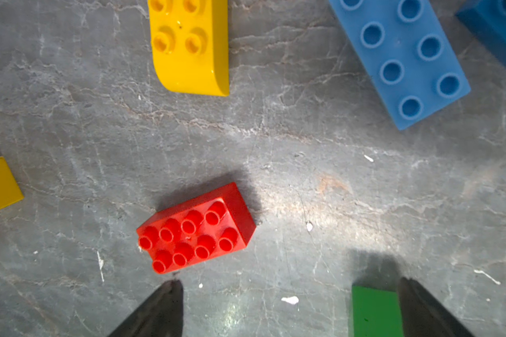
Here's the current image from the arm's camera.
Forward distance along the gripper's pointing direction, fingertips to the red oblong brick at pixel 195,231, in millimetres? 49 millimetres
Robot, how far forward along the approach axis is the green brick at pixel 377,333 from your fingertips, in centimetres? 2.0 centimetres
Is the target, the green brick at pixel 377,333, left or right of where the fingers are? right
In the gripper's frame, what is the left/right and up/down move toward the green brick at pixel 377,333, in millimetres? right: 43 millimetres / down: 56 millimetres
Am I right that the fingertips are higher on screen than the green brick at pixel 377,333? yes
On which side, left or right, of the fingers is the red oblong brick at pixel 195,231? left
